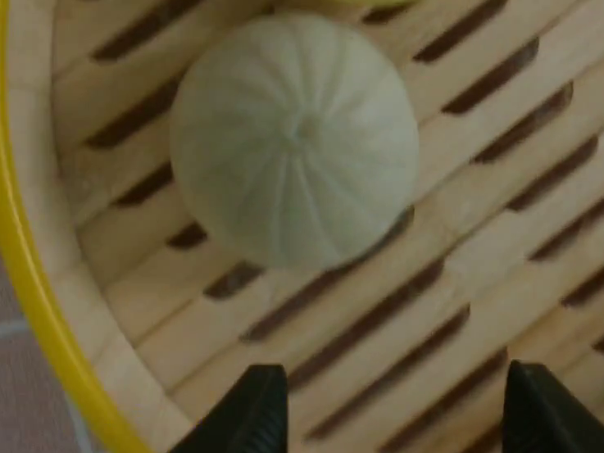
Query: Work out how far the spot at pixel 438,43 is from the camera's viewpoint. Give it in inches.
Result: It's roughly 6.7in from the lens.
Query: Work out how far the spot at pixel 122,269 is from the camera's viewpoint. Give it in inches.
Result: It's roughly 6.6in from the lens.
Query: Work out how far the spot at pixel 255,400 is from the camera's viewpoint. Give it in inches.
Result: It's roughly 3.9in from the lens.
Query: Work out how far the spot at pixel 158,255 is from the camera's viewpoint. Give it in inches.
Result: It's roughly 6.6in from the lens.
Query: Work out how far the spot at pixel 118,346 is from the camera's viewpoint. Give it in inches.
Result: It's roughly 6.6in from the lens.
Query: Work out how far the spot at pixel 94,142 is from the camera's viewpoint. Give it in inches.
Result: It's roughly 6.5in from the lens.
